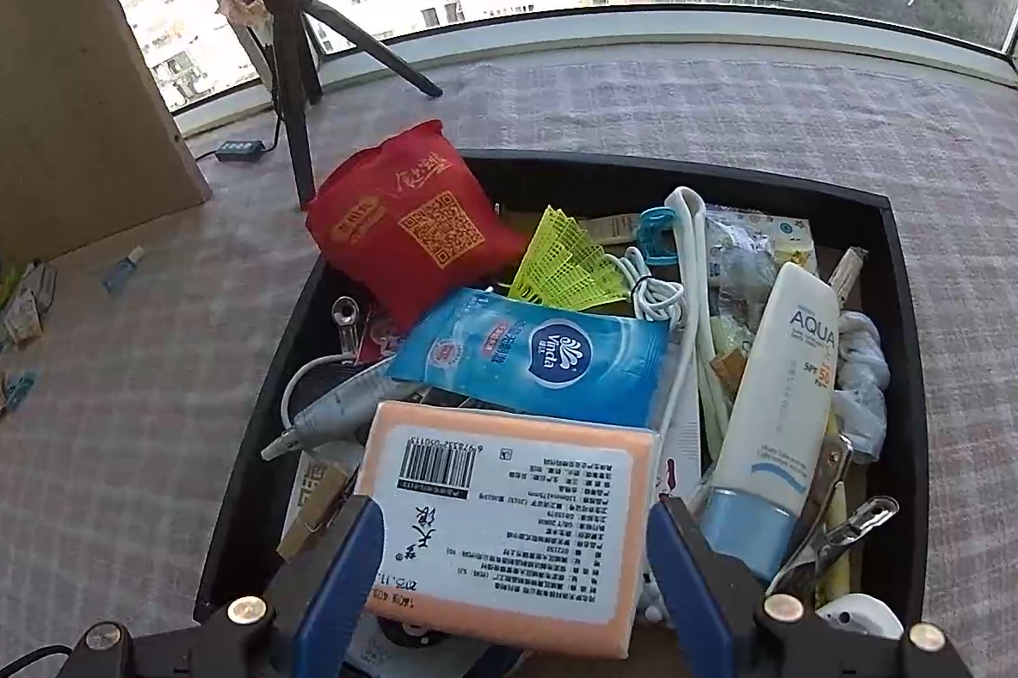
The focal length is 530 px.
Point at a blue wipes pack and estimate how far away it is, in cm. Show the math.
Pixel: (528, 358)
Edges: (408, 336), (658, 378)
Apparent size = sqrt((658 - 408)^2 + (378 - 336)^2) = 254 px
True size: about 12.0 cm
Depth = focal length * true size / apparent size = 530 * 12.0 / 254 = 25.0 cm
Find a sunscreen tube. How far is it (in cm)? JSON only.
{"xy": [762, 475], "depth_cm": 18.9}
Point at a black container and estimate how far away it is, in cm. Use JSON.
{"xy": [576, 183], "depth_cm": 31.7}
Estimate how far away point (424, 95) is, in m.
0.444
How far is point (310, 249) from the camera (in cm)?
37.6
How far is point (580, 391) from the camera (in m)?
0.222
